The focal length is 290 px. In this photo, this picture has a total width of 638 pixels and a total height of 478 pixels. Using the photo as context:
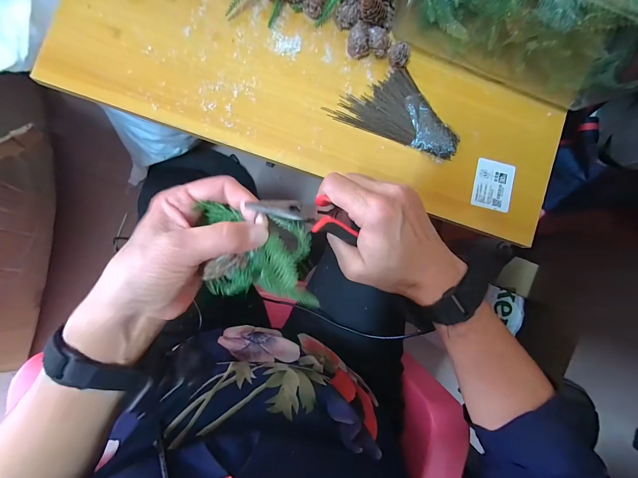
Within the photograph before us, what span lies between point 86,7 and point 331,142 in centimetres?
30.1

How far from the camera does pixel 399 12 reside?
1.066 feet

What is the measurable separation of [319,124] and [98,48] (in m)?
0.25

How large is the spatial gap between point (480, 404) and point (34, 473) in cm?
34.4

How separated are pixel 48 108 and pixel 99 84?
574 millimetres

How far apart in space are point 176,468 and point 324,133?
1.086 feet

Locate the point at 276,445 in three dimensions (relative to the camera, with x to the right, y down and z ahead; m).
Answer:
(-0.033, 0.163, 0.225)

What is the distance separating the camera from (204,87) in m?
0.32

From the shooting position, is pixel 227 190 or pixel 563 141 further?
pixel 563 141

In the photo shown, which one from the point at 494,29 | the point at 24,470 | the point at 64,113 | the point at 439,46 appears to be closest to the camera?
the point at 24,470

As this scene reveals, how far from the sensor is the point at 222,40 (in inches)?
12.70

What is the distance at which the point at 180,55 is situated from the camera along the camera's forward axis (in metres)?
0.32

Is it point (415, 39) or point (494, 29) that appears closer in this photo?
point (494, 29)

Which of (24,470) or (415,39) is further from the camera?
(415,39)

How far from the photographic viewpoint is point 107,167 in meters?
0.90

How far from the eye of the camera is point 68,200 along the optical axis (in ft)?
2.68

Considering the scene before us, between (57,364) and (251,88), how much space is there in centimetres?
30.2

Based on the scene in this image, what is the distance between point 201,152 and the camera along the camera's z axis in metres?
0.75

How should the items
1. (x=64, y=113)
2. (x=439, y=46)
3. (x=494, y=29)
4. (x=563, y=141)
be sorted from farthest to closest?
(x=64, y=113), (x=563, y=141), (x=439, y=46), (x=494, y=29)

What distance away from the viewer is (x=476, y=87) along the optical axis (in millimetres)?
349

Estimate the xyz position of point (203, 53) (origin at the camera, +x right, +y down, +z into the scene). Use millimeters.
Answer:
(-130, -209, 321)

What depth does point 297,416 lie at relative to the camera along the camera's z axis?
0.839ft

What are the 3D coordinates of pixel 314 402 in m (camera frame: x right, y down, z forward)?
(-0.004, 0.153, 0.267)
